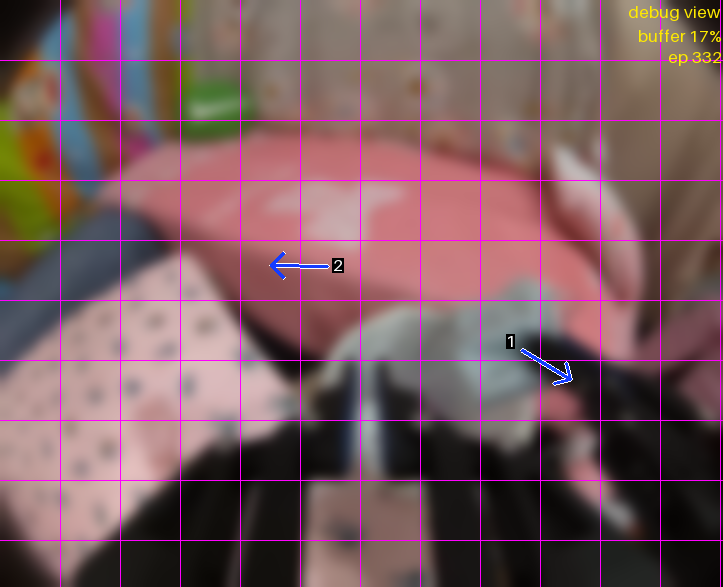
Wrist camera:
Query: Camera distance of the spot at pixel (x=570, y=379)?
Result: About 9 centimeters
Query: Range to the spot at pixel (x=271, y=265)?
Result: About 43 centimeters
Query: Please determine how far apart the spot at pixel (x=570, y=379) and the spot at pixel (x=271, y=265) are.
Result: About 42 centimeters
